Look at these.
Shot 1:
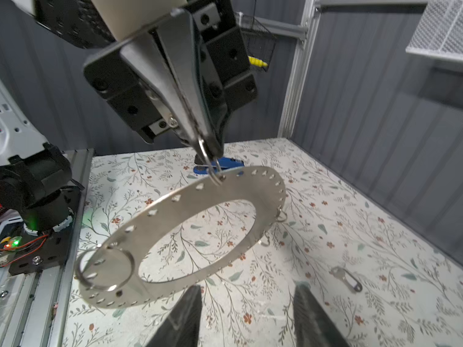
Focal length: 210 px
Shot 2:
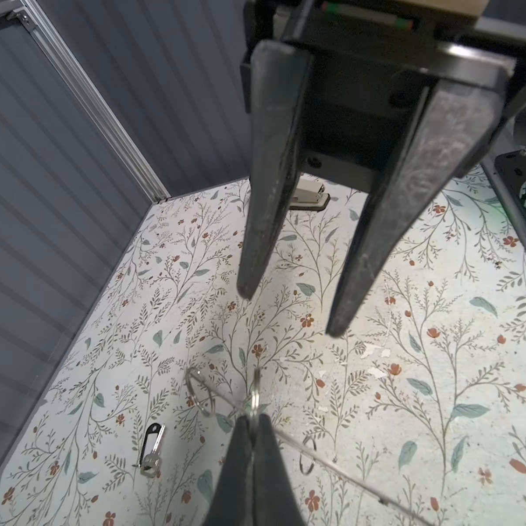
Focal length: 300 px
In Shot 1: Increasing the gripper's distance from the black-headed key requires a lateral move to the left.
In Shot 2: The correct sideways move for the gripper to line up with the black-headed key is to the left.
